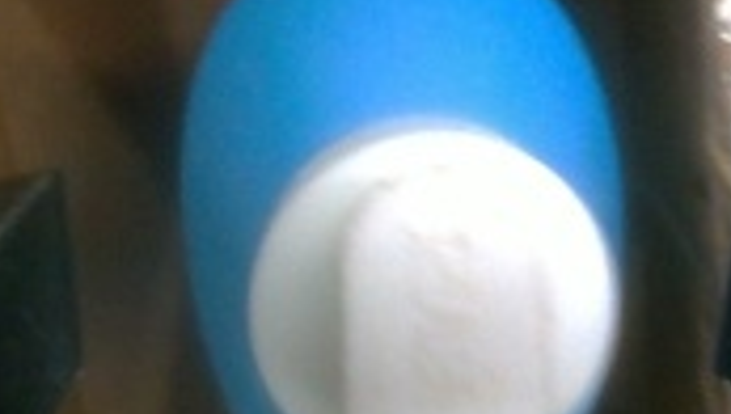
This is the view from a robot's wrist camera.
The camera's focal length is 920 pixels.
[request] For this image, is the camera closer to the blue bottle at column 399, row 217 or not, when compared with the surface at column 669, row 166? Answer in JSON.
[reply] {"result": true}
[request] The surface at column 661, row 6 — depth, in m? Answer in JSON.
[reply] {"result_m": 0.122}
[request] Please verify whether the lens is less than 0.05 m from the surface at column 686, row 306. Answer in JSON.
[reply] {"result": false}
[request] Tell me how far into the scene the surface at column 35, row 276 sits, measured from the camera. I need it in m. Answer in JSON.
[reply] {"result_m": 0.092}
